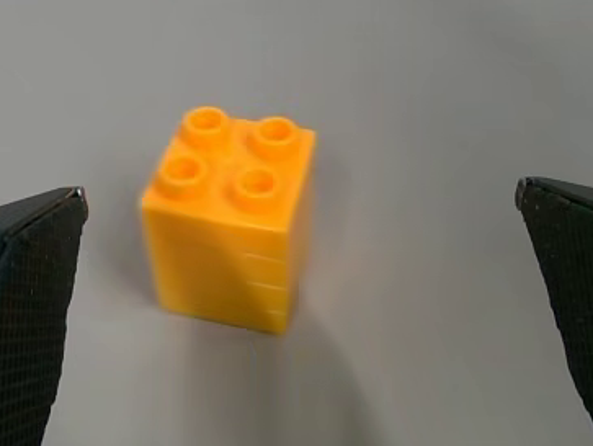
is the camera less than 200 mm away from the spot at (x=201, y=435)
Yes
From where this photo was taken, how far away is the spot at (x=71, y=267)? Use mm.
Depth: 92 mm.
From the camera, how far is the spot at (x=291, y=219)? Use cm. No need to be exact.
Roughly 13 cm.
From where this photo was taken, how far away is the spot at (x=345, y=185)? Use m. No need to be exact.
It's 0.18 m away.
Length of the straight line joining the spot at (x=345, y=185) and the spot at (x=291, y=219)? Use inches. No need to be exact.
2 in or so.
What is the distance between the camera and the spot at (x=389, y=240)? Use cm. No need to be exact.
17 cm or so.
